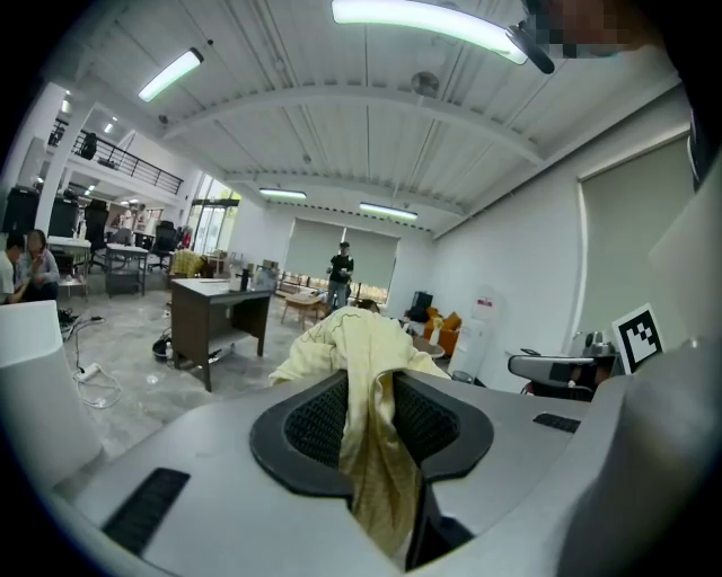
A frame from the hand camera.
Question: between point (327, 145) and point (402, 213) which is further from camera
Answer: Point (402, 213)

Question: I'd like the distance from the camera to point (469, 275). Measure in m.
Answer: About 2.76 metres

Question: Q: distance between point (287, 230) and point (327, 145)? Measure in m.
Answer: About 2.82 metres

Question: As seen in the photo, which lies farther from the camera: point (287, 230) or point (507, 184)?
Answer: Point (287, 230)

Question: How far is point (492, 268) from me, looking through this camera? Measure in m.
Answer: About 2.16 metres

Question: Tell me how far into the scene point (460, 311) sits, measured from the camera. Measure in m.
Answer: About 2.80 metres

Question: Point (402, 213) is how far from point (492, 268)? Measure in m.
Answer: About 1.95 metres

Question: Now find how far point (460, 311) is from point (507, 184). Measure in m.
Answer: About 2.15 metres

